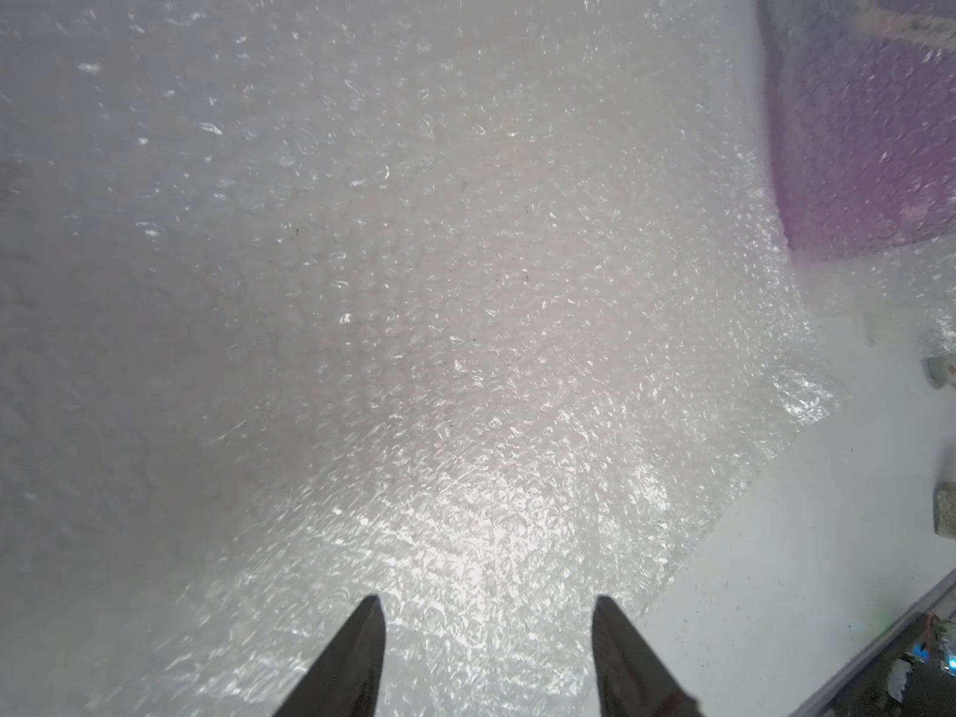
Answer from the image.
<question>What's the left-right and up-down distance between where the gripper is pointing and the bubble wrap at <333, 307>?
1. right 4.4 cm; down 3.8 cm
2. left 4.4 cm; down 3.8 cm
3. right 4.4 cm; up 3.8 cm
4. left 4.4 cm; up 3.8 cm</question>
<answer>4. left 4.4 cm; up 3.8 cm</answer>
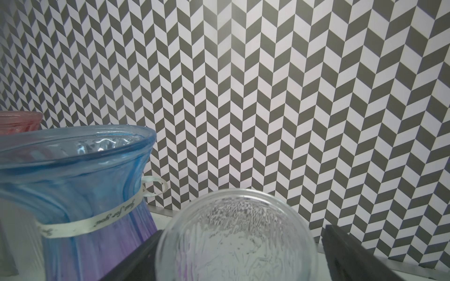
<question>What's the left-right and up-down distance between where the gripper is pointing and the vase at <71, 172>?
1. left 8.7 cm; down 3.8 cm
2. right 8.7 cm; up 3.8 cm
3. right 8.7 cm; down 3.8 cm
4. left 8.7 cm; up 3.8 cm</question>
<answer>4. left 8.7 cm; up 3.8 cm</answer>
